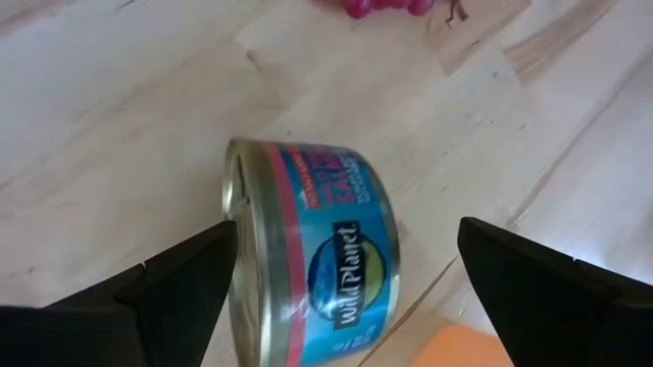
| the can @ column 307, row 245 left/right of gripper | left |
